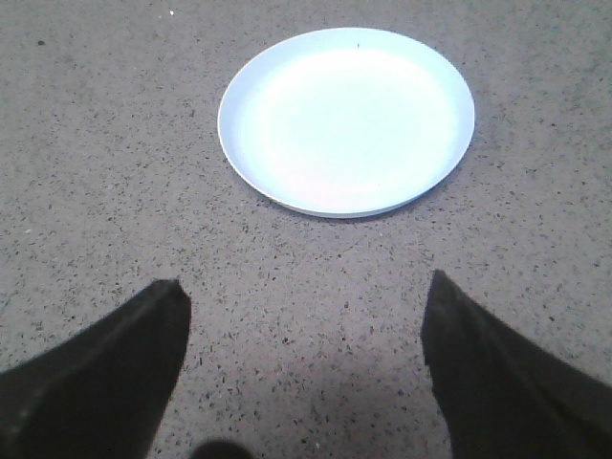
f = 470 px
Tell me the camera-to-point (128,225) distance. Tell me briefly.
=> Looks like 32.4 cm.
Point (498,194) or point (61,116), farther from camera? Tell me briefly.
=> Point (61,116) is further away.
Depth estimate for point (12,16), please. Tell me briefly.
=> Point (12,16) sits about 48.3 cm away.
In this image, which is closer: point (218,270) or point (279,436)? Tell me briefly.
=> Closer: point (279,436)
